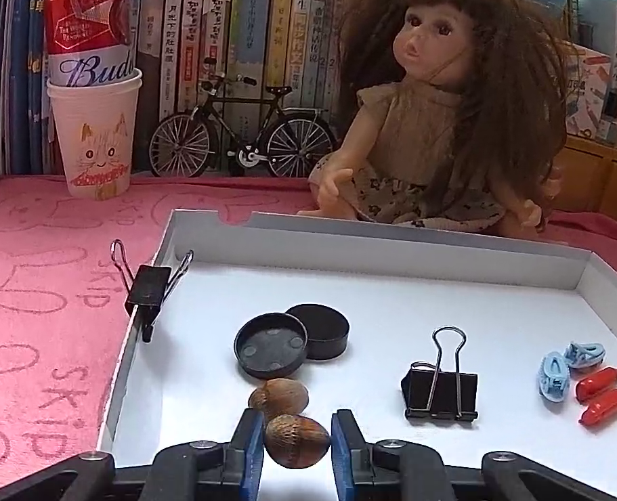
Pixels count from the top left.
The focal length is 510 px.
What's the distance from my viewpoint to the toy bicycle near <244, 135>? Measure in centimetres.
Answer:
The distance between the lens and the toy bicycle near <244, 135> is 46 centimetres.
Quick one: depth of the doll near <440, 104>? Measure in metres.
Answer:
The distance between the lens and the doll near <440, 104> is 0.37 metres.
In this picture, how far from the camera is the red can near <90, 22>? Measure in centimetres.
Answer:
Seen from the camera, the red can near <90, 22> lies at a depth of 32 centimetres.
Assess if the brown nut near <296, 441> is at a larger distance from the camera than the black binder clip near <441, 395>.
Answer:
no
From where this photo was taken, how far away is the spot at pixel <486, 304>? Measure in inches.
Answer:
From the viewpoint of this photo, the spot at pixel <486, 304> is 12 inches away.
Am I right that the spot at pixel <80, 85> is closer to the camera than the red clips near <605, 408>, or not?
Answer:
no
